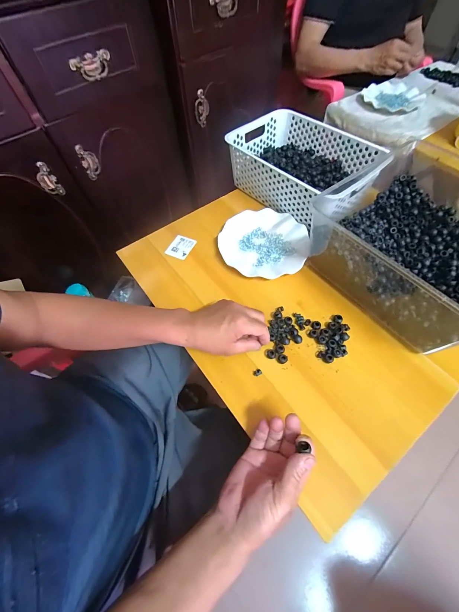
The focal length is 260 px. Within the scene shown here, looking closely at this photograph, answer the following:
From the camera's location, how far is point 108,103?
61.9 centimetres

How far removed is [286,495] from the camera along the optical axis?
27.1 cm

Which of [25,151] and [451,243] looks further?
[25,151]

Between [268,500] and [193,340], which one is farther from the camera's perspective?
[193,340]

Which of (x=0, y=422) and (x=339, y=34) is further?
(x=339, y=34)

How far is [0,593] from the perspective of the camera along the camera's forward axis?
6.11 inches

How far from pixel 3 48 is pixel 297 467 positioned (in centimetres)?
82.9

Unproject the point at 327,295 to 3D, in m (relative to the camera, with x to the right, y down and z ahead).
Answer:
(0.186, -0.019, 0.485)

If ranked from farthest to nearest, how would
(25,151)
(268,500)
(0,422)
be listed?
(25,151), (268,500), (0,422)

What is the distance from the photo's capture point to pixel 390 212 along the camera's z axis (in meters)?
0.517

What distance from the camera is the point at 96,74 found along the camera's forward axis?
0.562 meters

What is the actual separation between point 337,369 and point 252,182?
439 mm

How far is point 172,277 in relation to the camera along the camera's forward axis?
520mm

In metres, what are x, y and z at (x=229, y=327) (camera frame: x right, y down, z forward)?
(0.000, 0.030, 0.365)

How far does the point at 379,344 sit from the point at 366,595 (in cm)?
92.6

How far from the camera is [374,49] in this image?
854 mm

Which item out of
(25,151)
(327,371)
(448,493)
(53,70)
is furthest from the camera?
(448,493)

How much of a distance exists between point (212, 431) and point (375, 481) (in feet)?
0.843

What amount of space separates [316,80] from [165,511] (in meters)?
1.407

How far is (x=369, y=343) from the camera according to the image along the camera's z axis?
434mm

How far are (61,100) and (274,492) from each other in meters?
0.826

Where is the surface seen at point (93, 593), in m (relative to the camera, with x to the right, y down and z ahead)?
(-0.141, 0.300, 0.266)

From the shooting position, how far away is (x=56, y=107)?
0.568 metres
